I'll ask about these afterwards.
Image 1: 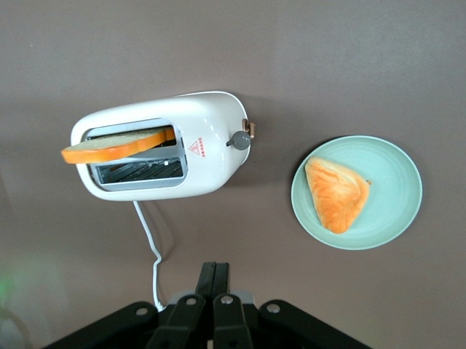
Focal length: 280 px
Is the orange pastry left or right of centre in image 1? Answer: right
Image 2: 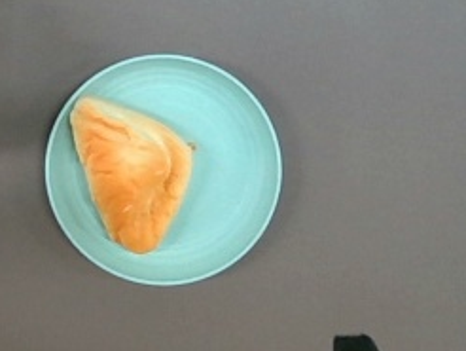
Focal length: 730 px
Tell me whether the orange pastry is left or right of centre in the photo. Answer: left
